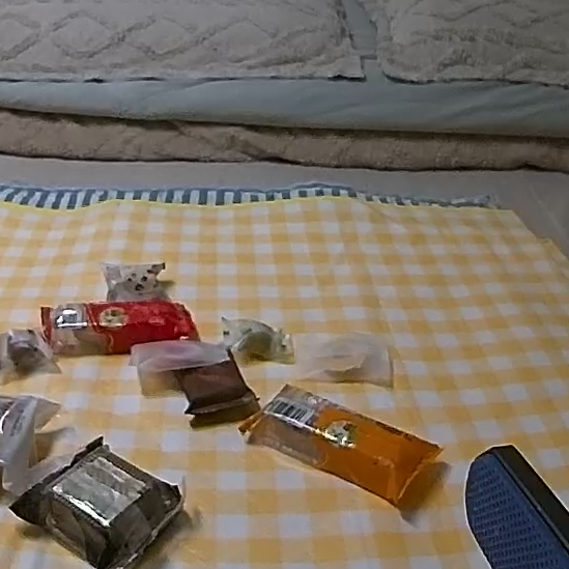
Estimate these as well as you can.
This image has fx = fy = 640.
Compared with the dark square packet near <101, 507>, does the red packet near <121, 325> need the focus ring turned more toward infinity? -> yes
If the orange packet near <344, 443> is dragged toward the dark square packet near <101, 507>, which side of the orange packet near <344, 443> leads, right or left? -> left
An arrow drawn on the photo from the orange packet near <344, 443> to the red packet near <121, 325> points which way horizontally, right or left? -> left
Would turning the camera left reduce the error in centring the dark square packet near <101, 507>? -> yes
